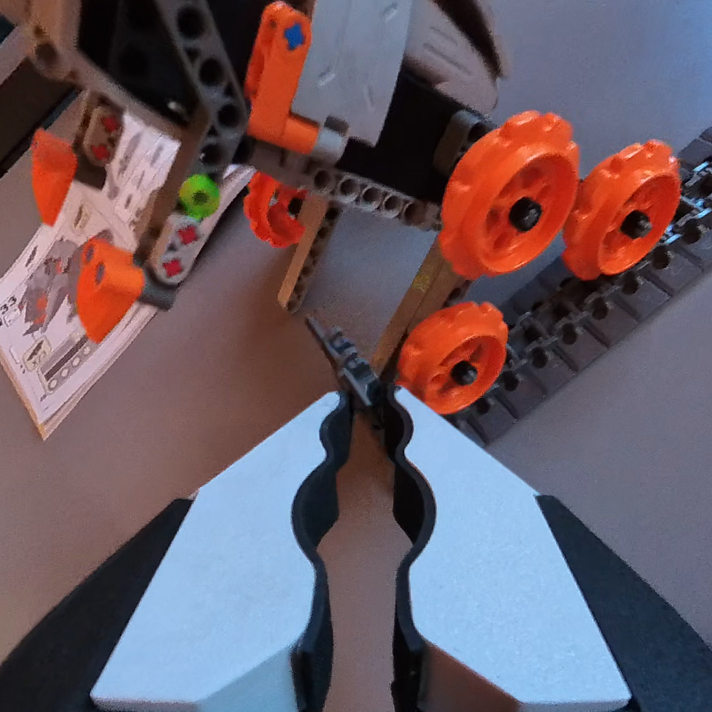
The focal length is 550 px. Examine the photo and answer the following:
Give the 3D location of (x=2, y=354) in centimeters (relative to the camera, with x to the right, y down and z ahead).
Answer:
(-20.0, 0.5, 32.2)

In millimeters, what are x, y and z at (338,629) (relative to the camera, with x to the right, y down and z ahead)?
(-5, 92, 168)

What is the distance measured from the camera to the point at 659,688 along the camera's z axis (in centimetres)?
5.8

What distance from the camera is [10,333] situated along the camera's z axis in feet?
1.073

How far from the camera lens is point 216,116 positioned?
122 mm

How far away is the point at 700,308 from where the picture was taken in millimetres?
170

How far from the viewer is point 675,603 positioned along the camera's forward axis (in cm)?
13.4

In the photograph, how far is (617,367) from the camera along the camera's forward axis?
172 millimetres

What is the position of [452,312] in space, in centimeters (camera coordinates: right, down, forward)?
(2.8, -1.0, 16.0)

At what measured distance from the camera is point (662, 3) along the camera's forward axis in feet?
0.766

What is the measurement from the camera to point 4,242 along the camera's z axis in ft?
1.249

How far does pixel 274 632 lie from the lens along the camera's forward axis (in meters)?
0.067
